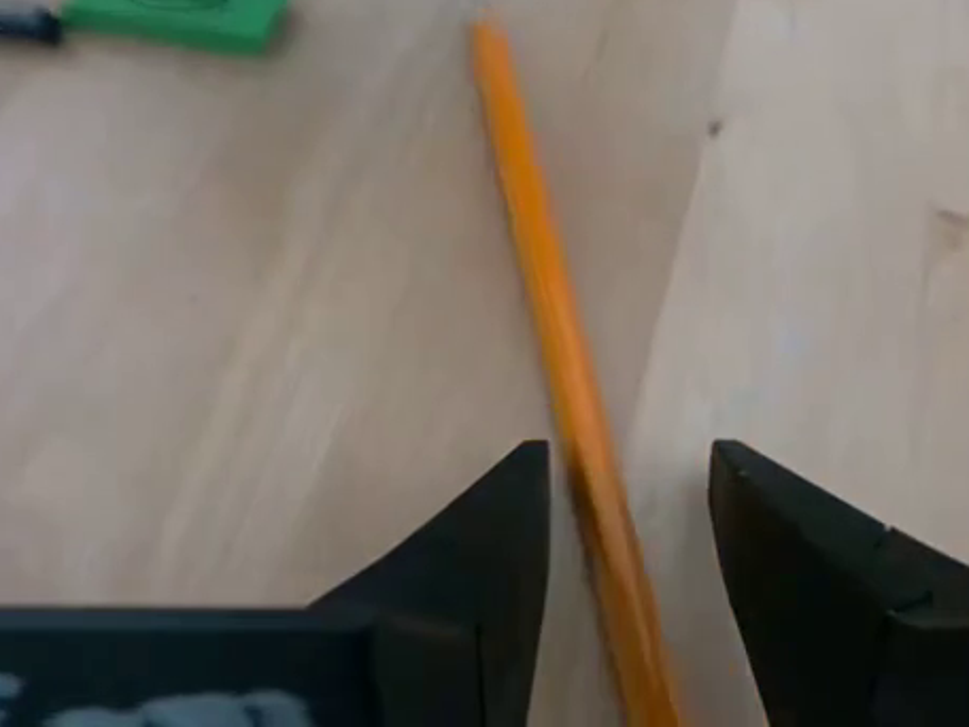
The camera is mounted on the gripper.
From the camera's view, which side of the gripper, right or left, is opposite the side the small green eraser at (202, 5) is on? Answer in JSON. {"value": "right"}
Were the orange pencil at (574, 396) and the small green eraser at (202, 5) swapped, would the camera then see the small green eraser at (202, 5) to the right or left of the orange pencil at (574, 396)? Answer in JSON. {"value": "right"}
